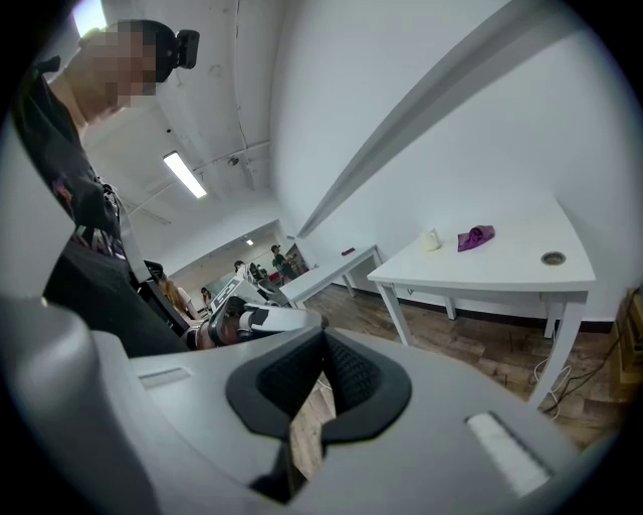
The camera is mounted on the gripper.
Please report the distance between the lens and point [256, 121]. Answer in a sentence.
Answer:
Looking through the camera, point [256, 121] is about 168cm away.
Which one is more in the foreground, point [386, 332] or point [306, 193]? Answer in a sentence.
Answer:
In the depth comparison of point [386, 332] and point [306, 193], the closer one is point [386, 332].
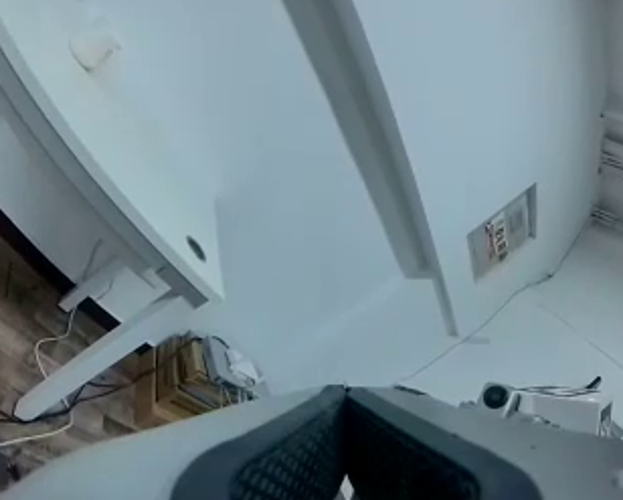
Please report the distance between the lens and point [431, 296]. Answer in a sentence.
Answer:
Looking through the camera, point [431, 296] is about 174cm away.
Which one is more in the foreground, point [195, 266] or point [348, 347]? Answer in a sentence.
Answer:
In the depth comparison of point [195, 266] and point [348, 347], the closer one is point [195, 266].
